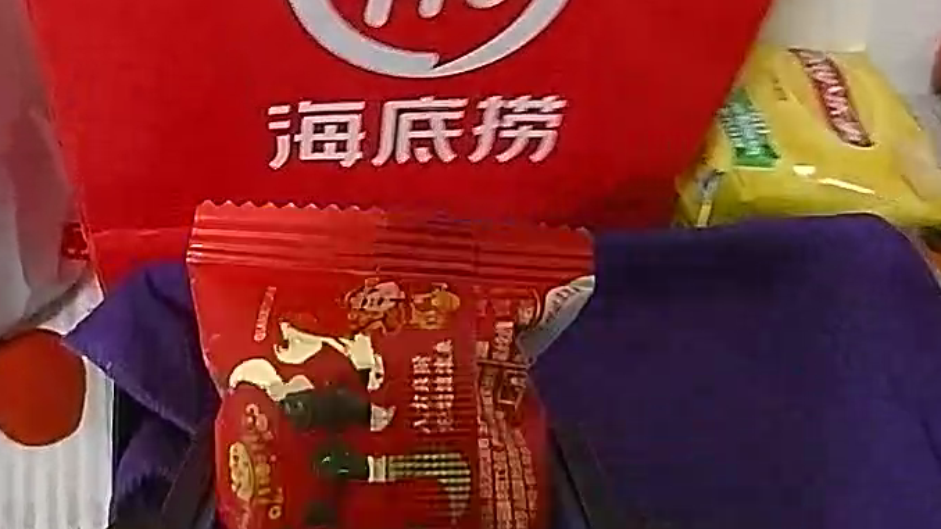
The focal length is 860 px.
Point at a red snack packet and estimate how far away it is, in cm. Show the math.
Location: (369, 345)
Edges: (215, 469), (547, 469)
Size in the image = 547 - 215 = 332 px
Physical size ≈ 4.0 cm
Distance = focal length · physical size / size in the image = 860 · 4.0 / 332 = 10.4 cm
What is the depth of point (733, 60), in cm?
26.6
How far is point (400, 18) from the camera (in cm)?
23.7
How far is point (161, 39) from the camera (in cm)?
22.7
